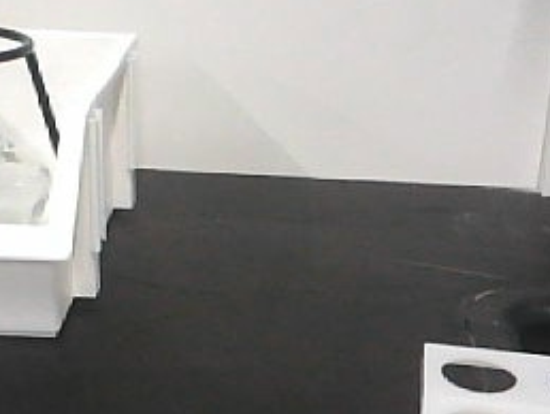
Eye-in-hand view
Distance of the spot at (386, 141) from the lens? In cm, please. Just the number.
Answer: 76.7
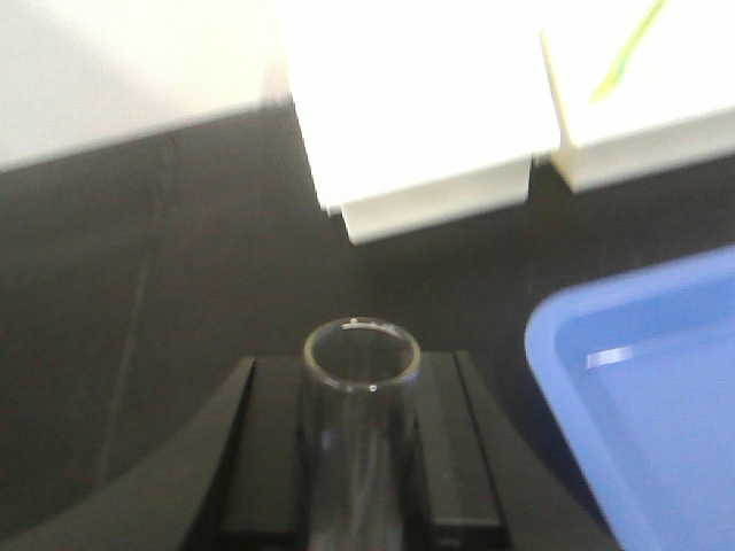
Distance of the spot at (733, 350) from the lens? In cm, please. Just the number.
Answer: 28.2
